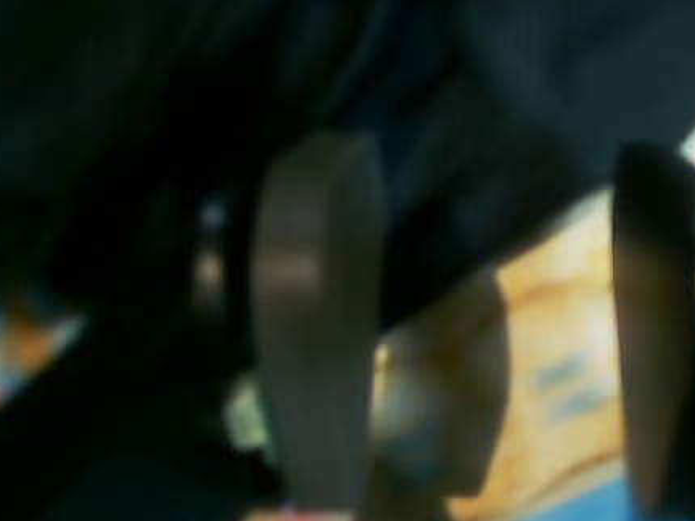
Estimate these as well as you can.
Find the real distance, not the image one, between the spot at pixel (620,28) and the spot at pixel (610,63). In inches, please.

About 0.2 in

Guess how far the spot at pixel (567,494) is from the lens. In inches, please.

About 5.2 in

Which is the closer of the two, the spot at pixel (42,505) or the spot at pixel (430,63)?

The spot at pixel (42,505)

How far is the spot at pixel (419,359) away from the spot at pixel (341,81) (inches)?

About 1.8 in

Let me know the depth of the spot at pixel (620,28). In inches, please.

About 4.9 in

